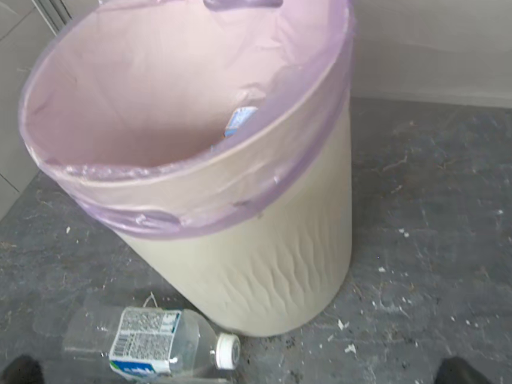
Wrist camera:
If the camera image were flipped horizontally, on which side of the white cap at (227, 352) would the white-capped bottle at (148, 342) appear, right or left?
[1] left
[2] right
2
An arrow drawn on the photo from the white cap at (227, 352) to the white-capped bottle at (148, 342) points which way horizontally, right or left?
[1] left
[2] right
1
